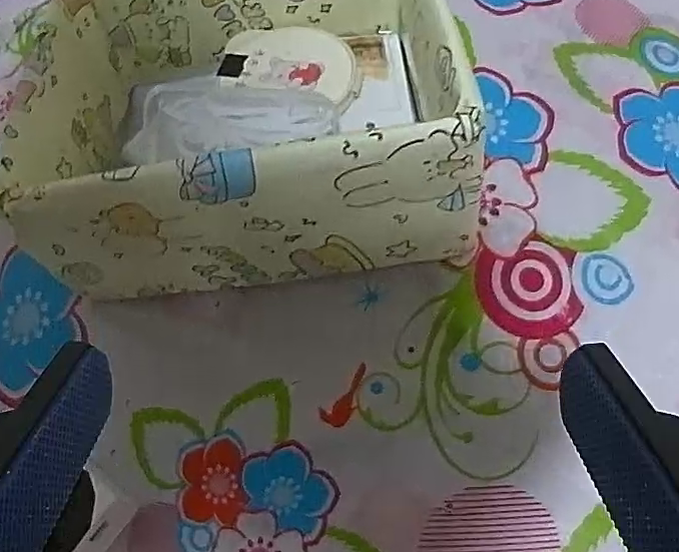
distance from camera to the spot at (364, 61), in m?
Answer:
0.319 m
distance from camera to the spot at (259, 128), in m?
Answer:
0.265 m
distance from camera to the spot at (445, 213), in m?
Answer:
0.251 m
